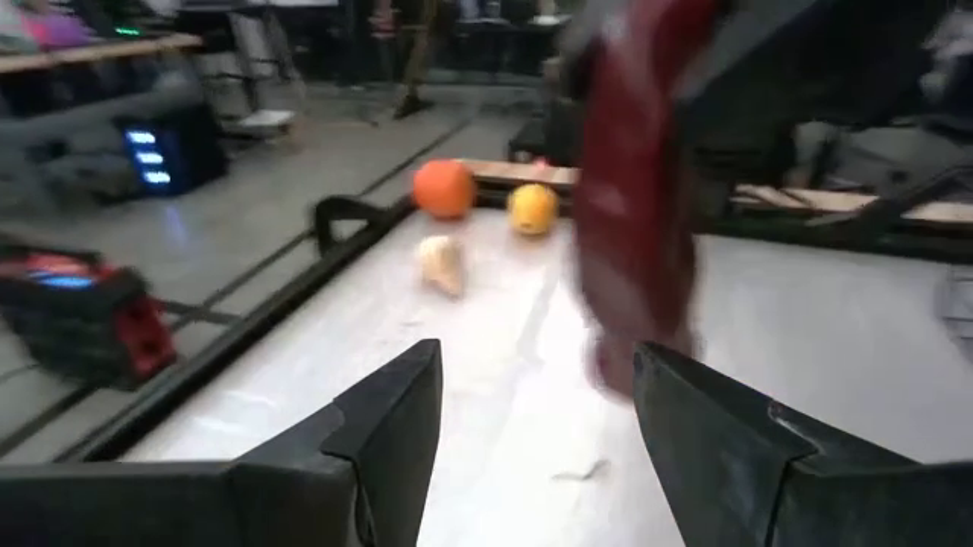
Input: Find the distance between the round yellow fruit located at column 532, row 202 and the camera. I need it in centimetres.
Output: 55.7
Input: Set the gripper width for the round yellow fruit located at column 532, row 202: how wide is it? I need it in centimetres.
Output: 5.6
